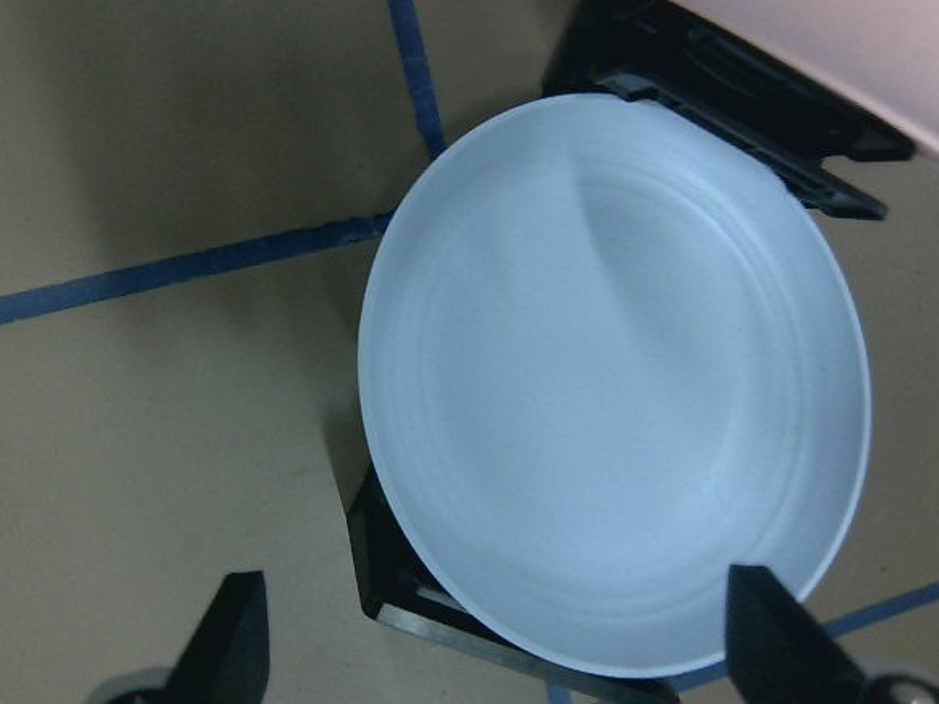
### how far left-right is the plate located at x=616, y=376 relative to the hand
Tell me briefly.
Just about 5.9 cm right.

### Would moving the gripper 27 cm in its pointing direction leave it still before the plate? (yes/no)
No.

### Which way in the onboard image, up or down, gets the tool pointing at the plate? Tell me briefly.
Shift up.

